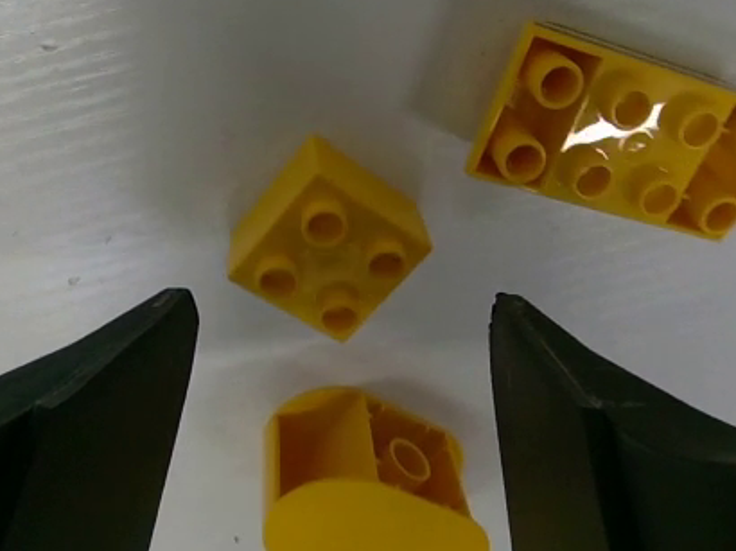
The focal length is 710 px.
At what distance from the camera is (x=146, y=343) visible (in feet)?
0.398

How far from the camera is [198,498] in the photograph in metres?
0.211

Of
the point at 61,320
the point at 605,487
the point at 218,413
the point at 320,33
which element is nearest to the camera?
the point at 605,487

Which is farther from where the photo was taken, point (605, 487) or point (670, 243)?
point (670, 243)

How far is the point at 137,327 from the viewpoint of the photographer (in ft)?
0.396

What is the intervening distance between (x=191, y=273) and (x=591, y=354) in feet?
0.319

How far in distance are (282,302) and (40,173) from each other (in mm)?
59

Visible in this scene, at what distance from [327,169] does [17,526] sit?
8.4 cm

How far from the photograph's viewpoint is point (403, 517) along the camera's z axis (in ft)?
0.584

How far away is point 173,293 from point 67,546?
0.059 metres

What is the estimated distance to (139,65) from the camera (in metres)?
0.138

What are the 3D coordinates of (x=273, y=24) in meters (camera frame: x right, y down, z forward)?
(-0.019, -0.050, 0.137)

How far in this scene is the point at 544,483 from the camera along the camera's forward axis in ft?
0.327

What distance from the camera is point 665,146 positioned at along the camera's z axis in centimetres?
14.2

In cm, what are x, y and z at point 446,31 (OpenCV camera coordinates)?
(1.6, -5.0, 14.2)

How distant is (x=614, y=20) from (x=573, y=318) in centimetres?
7.9

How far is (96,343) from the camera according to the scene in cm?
11.2

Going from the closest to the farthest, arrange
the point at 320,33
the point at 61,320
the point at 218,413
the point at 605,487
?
1. the point at 605,487
2. the point at 320,33
3. the point at 61,320
4. the point at 218,413

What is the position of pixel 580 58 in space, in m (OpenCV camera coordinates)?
(0.041, -0.042, 0.134)

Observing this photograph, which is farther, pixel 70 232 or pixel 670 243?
pixel 670 243

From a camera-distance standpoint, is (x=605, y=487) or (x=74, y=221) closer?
(x=605, y=487)

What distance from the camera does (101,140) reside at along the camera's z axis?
0.146 metres

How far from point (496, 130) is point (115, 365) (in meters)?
0.083
